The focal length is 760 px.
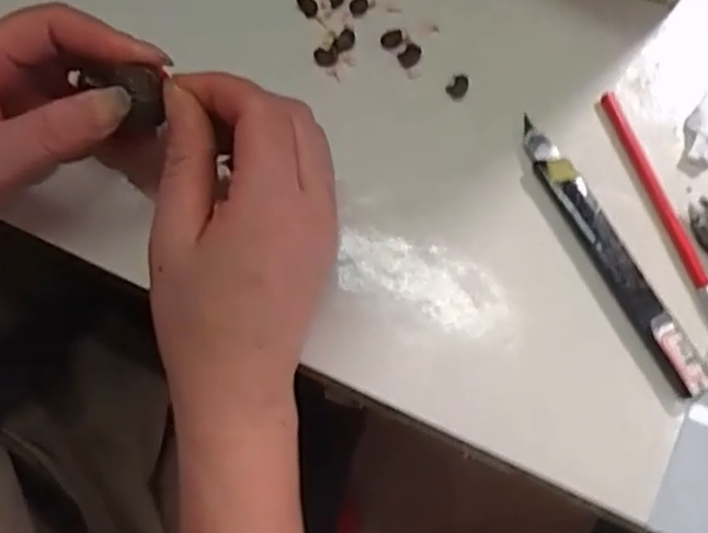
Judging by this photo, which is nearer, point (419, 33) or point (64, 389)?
point (419, 33)

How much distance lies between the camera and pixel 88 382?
1.387 ft

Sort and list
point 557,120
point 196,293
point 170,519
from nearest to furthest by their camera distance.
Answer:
point 196,293, point 557,120, point 170,519

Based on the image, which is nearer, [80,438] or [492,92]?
[492,92]

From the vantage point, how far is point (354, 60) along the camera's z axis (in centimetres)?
36.8

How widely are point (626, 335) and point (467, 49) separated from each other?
0.503 feet

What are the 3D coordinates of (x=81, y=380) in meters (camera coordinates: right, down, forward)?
(-0.150, 0.062, 0.422)

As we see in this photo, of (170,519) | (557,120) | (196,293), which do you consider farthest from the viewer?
(170,519)

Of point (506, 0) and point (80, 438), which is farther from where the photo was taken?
point (80, 438)

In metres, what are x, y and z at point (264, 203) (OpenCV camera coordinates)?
(-0.032, -0.023, 0.277)

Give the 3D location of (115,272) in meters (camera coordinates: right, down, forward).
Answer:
(-0.107, 0.003, 0.345)

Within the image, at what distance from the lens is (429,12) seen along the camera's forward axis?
1.215 ft

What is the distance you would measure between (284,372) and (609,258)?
156 mm

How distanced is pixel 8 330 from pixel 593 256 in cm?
31.7

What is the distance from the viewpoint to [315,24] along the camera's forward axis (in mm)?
372

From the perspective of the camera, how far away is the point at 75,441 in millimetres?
414

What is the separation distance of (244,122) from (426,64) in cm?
12.1

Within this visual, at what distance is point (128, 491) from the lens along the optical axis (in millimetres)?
413

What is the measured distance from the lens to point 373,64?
367 mm

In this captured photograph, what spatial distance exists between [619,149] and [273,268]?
0.592 ft

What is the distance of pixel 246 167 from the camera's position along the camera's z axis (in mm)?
279

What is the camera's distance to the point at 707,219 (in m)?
0.340

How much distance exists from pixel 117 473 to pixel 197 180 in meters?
0.199
